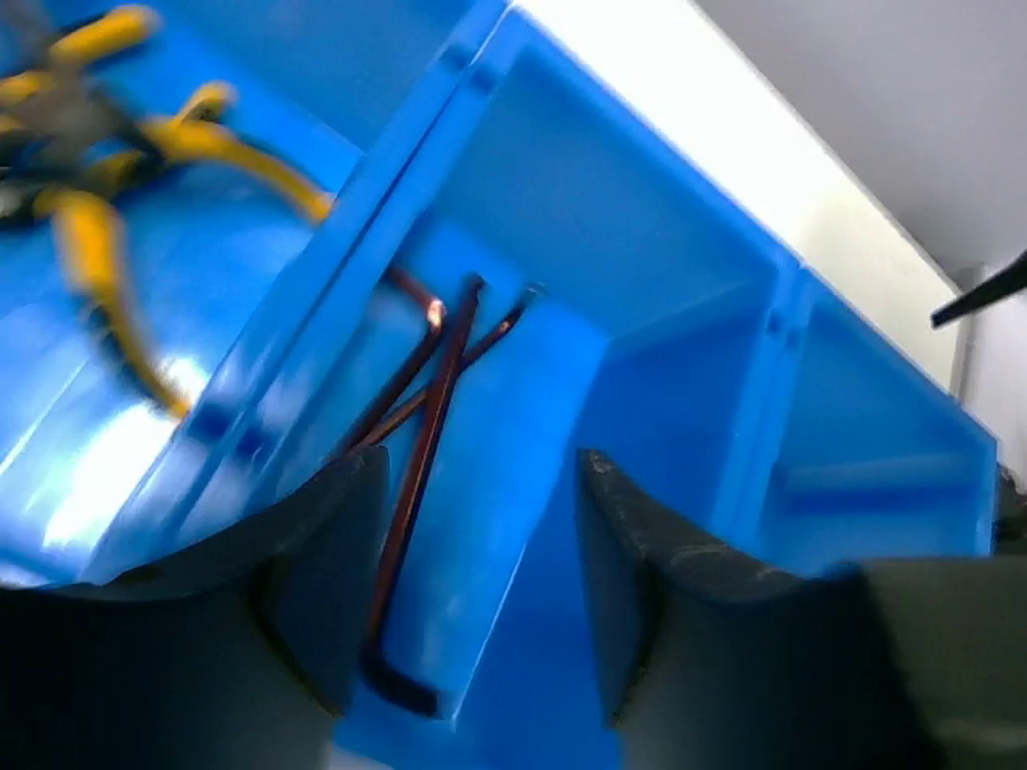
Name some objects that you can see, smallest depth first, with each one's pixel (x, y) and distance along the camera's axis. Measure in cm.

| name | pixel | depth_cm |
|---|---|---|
| yellow handled pliers | [87, 223] | 19.6 |
| blue plastic bin | [95, 482] | 21.9 |
| blue plastic bin | [859, 454] | 34.2 |

